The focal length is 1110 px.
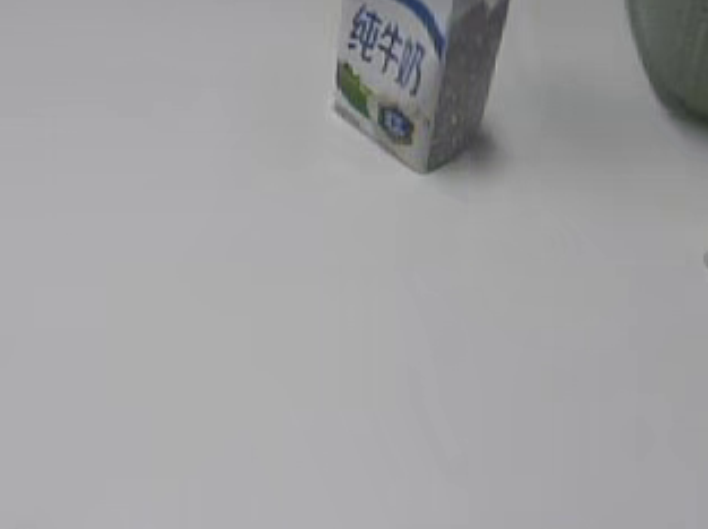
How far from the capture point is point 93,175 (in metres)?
0.510

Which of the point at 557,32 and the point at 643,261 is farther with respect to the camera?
the point at 557,32

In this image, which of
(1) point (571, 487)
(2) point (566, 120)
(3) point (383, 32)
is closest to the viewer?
(1) point (571, 487)

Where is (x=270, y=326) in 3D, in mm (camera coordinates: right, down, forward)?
(-35, 26, 456)

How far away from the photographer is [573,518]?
406mm

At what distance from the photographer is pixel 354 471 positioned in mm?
413

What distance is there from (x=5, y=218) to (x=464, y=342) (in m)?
0.210

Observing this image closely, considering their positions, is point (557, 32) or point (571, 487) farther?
point (557, 32)

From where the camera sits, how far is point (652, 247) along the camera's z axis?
49.9cm

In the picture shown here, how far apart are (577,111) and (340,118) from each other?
116 mm

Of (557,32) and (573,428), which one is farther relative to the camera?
(557,32)

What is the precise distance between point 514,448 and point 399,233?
4.62 inches

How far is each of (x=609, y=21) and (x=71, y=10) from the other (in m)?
0.283

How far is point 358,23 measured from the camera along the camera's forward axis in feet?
1.638

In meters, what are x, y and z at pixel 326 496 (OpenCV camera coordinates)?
(-0.010, 0.085, 0.405)

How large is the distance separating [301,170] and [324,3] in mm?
130

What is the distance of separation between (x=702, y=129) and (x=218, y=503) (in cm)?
30.4

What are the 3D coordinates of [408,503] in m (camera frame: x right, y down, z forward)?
(0.020, 0.087, 0.405)

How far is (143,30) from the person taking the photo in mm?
582

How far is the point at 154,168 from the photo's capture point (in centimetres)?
51.4

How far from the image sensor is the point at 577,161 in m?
0.534

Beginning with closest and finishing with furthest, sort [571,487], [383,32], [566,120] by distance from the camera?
[571,487]
[383,32]
[566,120]

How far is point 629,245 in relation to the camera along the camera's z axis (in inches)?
19.66
